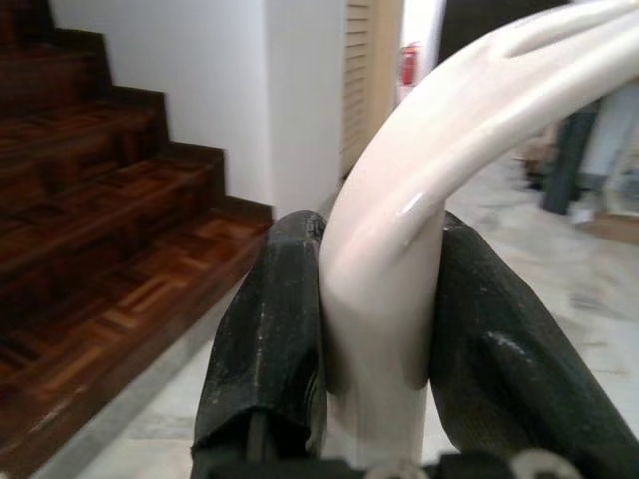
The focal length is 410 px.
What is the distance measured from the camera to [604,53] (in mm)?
75

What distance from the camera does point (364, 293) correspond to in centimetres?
6.1

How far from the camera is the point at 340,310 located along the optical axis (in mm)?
65

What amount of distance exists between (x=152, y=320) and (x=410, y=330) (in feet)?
3.22

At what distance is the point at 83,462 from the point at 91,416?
0.10m

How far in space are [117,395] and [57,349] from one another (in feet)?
0.53

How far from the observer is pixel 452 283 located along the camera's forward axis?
0.209 feet

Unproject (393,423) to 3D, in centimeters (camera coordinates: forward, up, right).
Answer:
(7.7, -3.6, 1.4)

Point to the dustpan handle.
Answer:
(469, 120)

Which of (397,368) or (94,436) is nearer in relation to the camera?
(397,368)

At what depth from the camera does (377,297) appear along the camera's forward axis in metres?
0.06

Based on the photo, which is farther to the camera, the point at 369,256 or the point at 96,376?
the point at 96,376

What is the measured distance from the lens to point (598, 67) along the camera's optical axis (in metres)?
0.08

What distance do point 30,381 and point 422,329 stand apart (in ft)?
3.28

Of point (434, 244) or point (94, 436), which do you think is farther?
point (94, 436)

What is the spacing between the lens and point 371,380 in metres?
0.07

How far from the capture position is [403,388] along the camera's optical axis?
7.3 centimetres

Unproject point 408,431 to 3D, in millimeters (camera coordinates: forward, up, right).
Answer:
(80, -39, 18)
